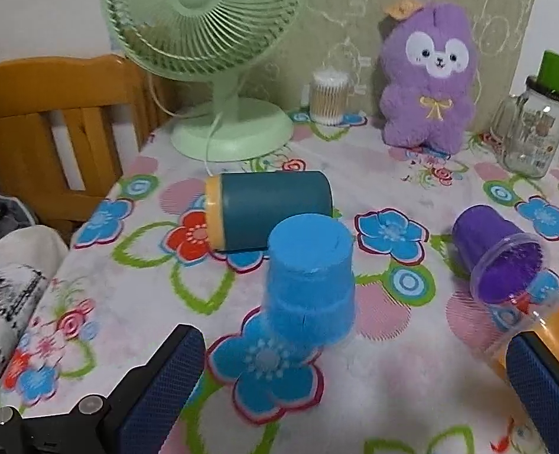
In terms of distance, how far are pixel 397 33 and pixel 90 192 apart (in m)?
0.651

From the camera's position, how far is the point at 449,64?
415 millimetres

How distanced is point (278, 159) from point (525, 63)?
0.441m

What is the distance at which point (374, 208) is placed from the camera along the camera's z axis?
38.2 cm

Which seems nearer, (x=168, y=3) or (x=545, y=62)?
(x=168, y=3)

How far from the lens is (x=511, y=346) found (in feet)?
0.308

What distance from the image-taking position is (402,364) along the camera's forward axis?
24.1 cm

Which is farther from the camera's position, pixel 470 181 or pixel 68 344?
pixel 470 181

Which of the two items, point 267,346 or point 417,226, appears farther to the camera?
point 417,226

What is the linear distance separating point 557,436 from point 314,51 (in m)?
0.560

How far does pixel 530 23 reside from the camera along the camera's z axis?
41.2 cm

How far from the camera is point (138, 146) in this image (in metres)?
0.605

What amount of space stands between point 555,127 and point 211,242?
45.5 cm

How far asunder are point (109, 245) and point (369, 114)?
1.453 ft

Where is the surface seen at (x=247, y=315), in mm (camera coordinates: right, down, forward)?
(-26, 69, 280)

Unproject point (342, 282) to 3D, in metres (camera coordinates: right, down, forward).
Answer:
(0.039, 0.036, 0.227)

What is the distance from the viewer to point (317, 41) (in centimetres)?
50.4

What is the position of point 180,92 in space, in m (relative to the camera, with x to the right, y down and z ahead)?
(-0.176, -0.224, 0.577)

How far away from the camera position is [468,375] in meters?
0.227

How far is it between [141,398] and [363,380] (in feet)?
0.629

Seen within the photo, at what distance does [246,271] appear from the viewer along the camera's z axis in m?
0.316

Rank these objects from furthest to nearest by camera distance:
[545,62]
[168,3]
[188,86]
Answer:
[188,86], [545,62], [168,3]

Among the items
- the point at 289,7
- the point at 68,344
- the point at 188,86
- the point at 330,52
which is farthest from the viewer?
the point at 188,86
